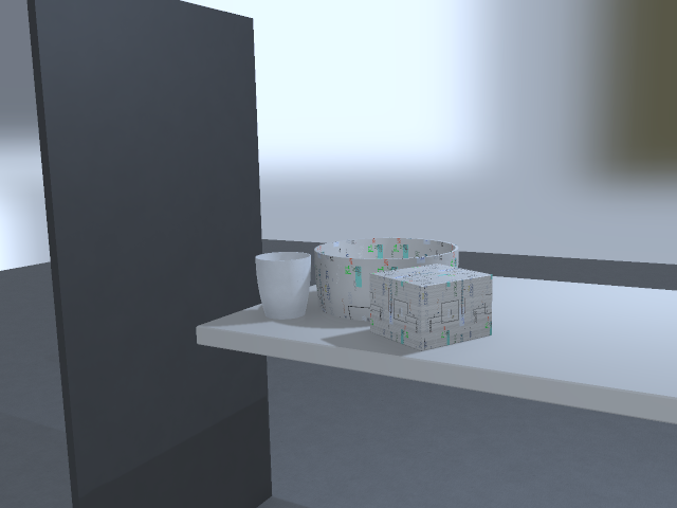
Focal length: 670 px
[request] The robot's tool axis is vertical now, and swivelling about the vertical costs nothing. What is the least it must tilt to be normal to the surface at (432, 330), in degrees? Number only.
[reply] 90
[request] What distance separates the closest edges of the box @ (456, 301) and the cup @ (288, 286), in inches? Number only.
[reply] 5.3
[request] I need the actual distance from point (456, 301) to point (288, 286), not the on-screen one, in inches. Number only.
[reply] 11.0
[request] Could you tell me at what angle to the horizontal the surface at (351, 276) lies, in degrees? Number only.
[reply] 89
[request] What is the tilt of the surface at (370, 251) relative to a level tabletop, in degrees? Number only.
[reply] 89
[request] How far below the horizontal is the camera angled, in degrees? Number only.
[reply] 9
